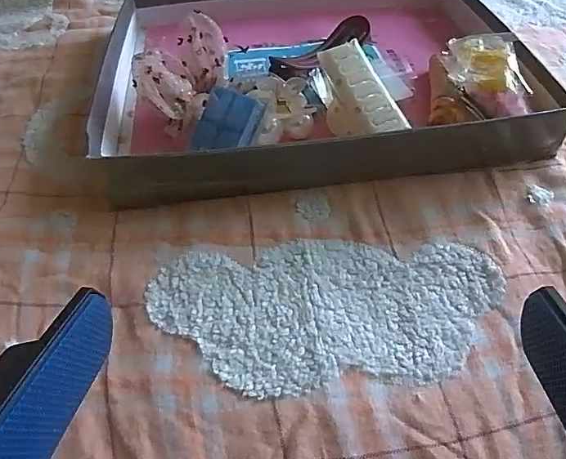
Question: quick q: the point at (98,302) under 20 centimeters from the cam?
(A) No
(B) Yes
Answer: (B)

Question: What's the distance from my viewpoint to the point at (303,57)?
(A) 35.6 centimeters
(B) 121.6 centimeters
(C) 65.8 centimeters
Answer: (A)

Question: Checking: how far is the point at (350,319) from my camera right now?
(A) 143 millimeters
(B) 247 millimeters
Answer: (B)

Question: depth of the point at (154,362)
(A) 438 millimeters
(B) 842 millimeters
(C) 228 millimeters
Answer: (C)

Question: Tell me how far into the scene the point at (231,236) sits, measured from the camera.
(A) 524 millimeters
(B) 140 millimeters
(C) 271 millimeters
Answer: (C)

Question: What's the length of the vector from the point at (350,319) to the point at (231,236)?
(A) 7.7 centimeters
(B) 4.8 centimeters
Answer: (A)

